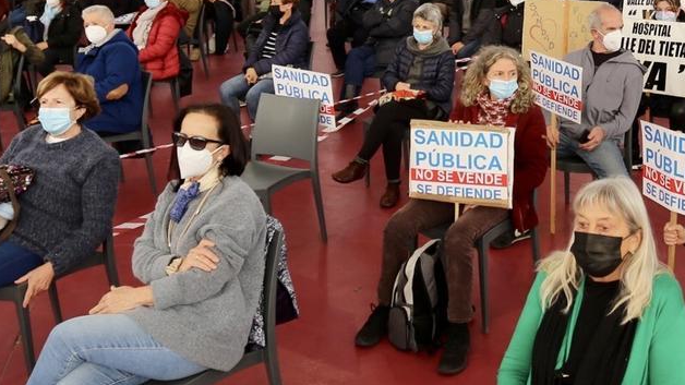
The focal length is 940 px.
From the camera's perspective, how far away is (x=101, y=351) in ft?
9.50

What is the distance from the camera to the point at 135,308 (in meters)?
3.04

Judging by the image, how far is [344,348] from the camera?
4.29 meters

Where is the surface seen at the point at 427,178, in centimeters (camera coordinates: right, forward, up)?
(39, 431, 7)

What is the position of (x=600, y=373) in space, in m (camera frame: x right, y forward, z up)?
(0.67, 2.43, -0.47)

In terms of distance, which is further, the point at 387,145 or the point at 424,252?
the point at 387,145

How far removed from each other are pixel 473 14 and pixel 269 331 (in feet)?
23.5

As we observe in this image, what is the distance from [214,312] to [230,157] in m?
0.55

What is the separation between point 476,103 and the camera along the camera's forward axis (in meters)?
4.86

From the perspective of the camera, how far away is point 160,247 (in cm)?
327

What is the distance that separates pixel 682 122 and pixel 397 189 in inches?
84.4

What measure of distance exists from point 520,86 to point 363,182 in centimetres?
231

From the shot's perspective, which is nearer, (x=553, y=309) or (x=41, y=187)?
(x=553, y=309)

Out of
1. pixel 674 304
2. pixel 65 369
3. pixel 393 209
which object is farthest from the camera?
pixel 393 209

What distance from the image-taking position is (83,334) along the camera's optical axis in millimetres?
2922

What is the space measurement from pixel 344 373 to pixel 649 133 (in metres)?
1.64

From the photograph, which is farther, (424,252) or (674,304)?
(424,252)

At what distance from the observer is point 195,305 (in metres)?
3.01

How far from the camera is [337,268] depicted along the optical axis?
17.2 feet

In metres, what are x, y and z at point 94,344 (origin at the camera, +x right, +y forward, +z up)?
(-0.75, 2.91, -0.46)

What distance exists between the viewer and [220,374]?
10.1 feet

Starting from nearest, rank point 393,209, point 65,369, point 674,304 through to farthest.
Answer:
point 674,304 < point 65,369 < point 393,209

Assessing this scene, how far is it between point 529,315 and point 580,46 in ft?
17.2
